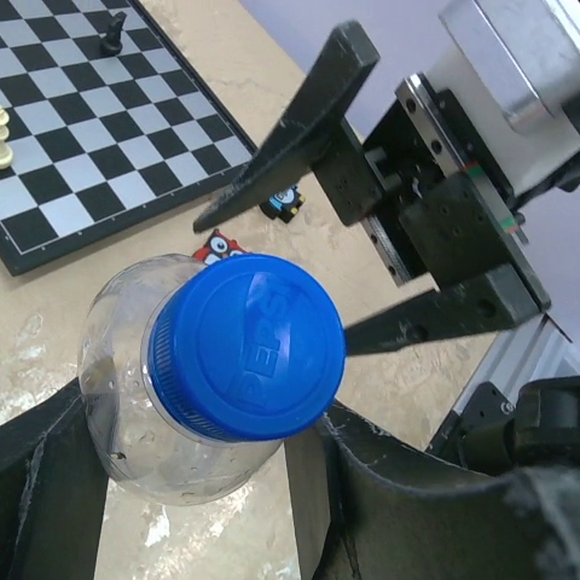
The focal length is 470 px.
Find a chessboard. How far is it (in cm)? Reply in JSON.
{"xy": [122, 138], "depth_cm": 48.0}
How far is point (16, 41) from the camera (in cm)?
48.0
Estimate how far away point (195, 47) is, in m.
0.624
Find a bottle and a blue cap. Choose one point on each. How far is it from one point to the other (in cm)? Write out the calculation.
Bottle: at (210, 363), depth ≈ 7.9 cm
Blue cap: at (248, 344), depth ≈ 8.1 cm
Gap across the image ≈ 0.7 cm
Depth gap = 8.1 - 7.9 = 0.2 cm
Total distance = sqrt(gap across the image^2 + depth gap^2) = sqrt(0.7^2 + 0.2^2) = 0.7 cm
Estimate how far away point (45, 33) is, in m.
0.501
